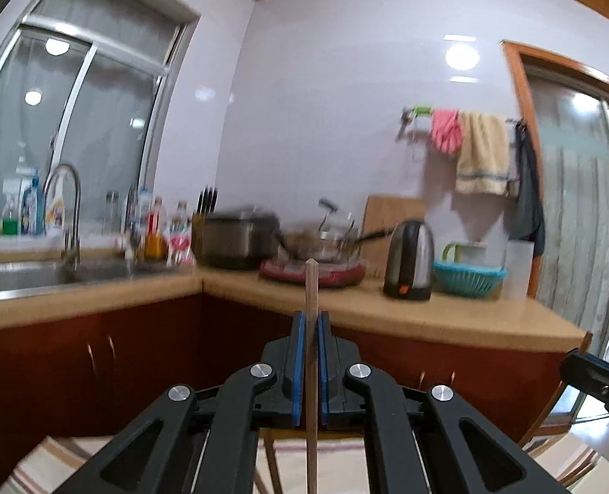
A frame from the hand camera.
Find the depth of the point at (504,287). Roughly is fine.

75 cm

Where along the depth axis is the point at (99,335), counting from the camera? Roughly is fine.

47 cm

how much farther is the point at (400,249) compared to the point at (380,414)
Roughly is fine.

62 cm

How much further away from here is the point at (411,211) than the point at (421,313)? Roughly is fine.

45 cm

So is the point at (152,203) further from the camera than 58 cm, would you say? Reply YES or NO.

YES

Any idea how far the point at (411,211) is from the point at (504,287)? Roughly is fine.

49 cm

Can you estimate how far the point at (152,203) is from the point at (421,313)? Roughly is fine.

115 cm

